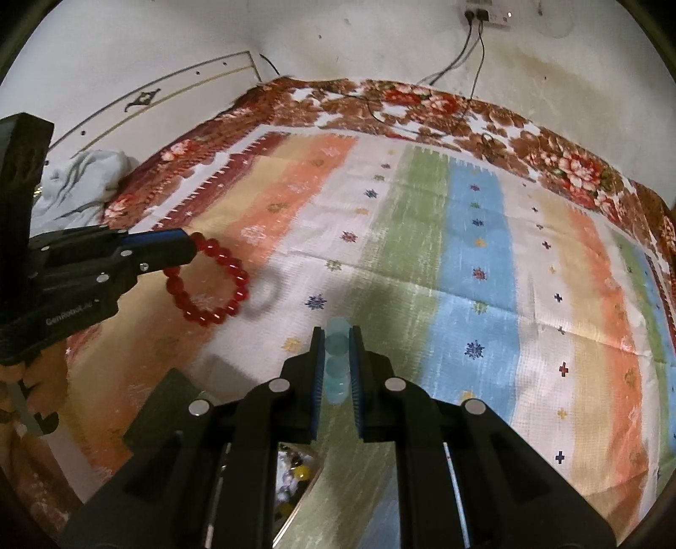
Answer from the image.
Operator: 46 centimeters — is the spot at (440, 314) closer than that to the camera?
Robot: Yep
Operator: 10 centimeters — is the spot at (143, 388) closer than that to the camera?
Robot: Nope
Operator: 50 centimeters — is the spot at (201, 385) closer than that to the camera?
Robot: Yep
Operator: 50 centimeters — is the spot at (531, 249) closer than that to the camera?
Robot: Yep
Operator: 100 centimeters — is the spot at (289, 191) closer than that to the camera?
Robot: Yep
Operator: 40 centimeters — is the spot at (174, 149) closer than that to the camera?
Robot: Nope
